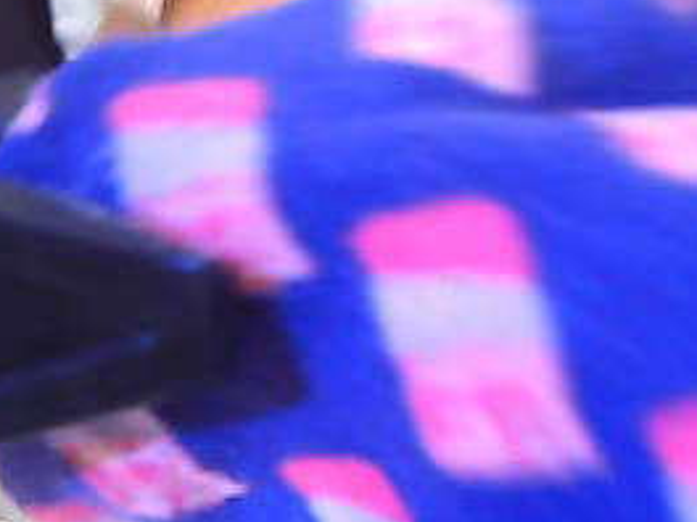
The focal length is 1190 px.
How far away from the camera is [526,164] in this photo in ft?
0.292

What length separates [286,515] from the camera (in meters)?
0.098

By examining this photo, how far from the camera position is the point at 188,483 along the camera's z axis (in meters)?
0.105

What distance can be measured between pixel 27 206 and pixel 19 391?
0.053 ft

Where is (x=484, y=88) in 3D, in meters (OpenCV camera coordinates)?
(0.011, -0.014, 0.097)

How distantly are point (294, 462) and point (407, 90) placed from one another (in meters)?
0.031

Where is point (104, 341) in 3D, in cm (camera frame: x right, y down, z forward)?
(-2.0, 0.7, 10.3)

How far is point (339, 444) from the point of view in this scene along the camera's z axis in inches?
3.68

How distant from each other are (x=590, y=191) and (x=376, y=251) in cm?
1.7

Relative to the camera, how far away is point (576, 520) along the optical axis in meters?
0.083

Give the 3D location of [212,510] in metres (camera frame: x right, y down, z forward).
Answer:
(-0.012, 0.022, 0.103)

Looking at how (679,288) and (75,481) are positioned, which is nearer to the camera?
(679,288)

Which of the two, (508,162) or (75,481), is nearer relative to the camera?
(508,162)

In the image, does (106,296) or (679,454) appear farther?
(106,296)

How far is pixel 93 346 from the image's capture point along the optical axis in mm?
103

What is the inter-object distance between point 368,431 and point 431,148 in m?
0.022

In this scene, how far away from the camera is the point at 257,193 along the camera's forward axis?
0.315 feet

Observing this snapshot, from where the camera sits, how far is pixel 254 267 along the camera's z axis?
0.096 m

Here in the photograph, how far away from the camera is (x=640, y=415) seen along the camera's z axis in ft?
0.264
